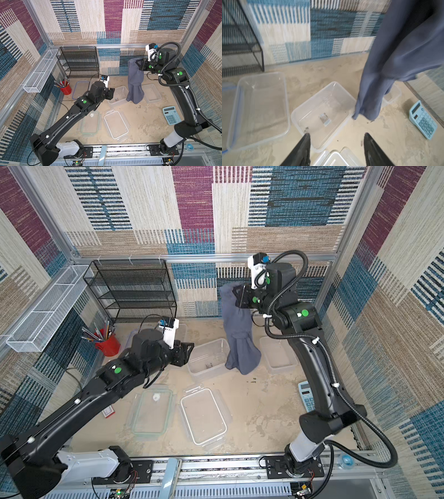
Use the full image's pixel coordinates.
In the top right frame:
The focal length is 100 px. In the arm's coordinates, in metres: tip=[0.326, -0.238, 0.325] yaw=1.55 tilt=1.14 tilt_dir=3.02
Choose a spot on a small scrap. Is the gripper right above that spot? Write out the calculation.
Small scrap: at (325, 118)
Going straight down, the gripper lands at: (319, 155)
Offset right in the picture ≈ 0.010 m
Offset up in the picture ≈ 0.123 m
Picture right, in the arm's axes = (cos(yaw), sin(yaw)) = (cos(1.55), sin(1.55)) = (0.021, 1.000)
Picture up, in the arm's axes = (-sin(yaw), cos(yaw)) = (-1.000, 0.021)
Move = offset right × picture right + offset up × picture up = 0.010 × (0.021, 1.000) + 0.123 × (-1.000, 0.021) = (-0.123, 0.013) m
Target = tip + move = (0.326, -0.238) + (-0.123, 0.013) = (0.203, -0.225) m
Length of the move = √((-0.123)² + 0.013²) = 0.124 m
Lined up (within 0.02 m)? 0.124 ≥ 0.02, so no
